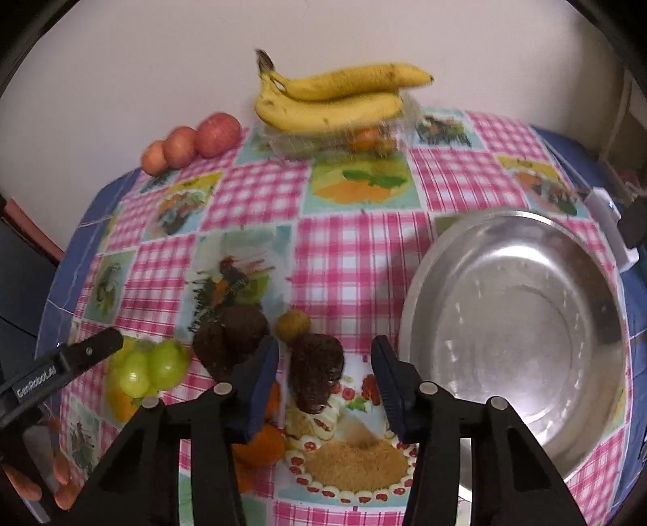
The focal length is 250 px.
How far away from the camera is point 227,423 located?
6.4 cm

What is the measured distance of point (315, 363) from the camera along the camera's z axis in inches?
5.86

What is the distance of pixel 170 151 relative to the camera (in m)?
0.327

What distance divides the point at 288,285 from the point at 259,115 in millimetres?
198

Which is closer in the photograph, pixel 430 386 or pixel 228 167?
pixel 430 386

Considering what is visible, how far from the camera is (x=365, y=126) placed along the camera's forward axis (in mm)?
229

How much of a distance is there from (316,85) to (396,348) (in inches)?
11.38

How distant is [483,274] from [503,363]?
76 millimetres

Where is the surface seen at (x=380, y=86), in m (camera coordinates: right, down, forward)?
(0.068, -0.223, 0.220)

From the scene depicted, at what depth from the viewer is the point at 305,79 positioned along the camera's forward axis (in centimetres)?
22.6

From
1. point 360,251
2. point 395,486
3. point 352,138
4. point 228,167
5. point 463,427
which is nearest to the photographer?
point 463,427

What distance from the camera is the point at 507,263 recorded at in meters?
0.175

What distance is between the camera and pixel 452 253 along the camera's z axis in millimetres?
168

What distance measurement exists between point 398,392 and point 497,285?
0.522 feet

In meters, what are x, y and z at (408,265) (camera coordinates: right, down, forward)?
(0.071, -0.011, 0.195)

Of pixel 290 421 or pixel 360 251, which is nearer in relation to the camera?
pixel 290 421

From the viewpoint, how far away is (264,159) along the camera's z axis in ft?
1.029
